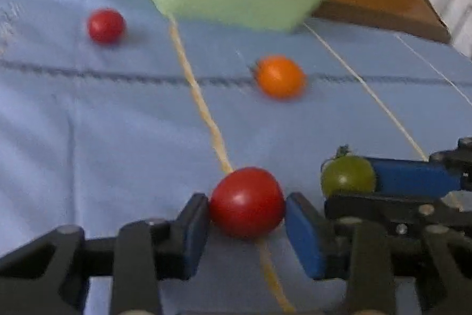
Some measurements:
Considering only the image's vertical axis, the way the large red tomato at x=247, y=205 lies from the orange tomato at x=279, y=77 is down.
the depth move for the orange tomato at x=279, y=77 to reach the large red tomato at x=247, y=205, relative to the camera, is closer
